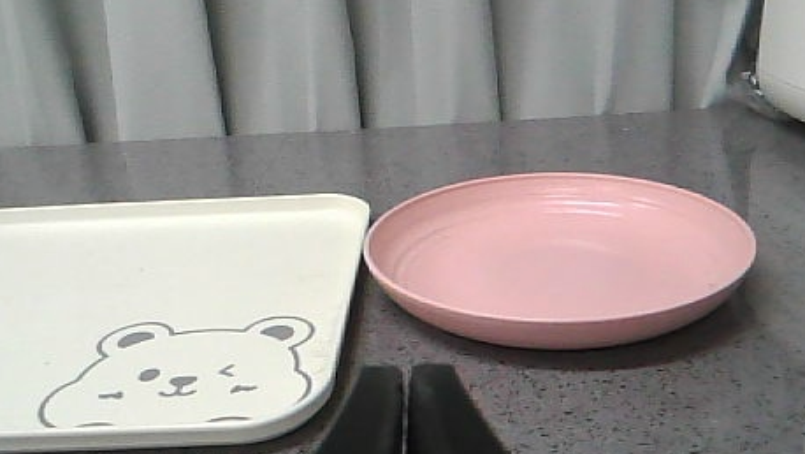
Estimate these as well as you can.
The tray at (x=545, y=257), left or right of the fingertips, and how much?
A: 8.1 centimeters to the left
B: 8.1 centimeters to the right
B
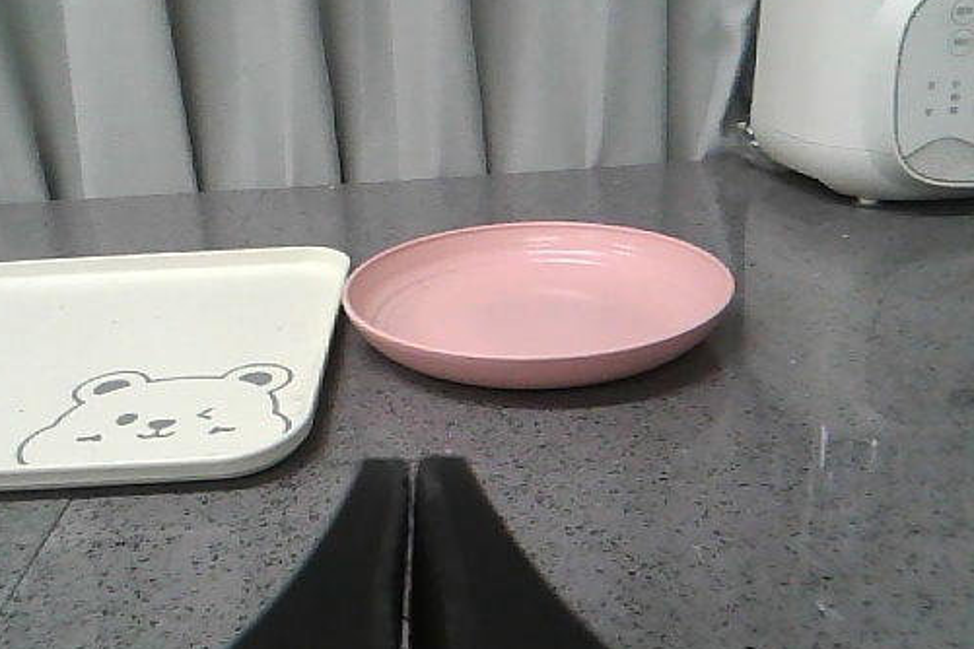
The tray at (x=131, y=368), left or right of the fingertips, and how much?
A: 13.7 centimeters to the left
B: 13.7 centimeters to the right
A
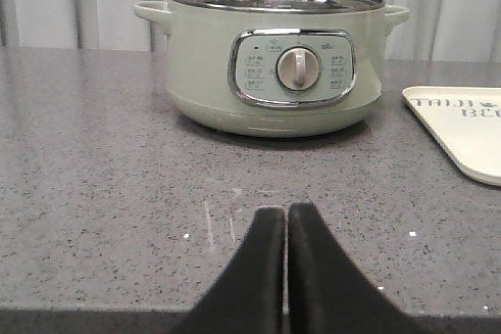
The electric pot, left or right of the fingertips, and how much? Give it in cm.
0.6 centimeters to the left
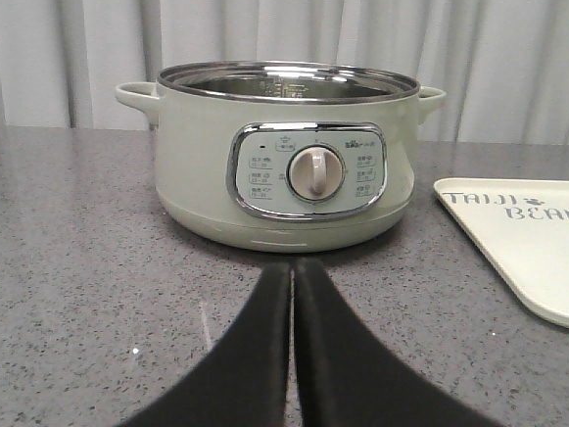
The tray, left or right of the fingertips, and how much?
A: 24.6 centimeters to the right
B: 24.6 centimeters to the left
A
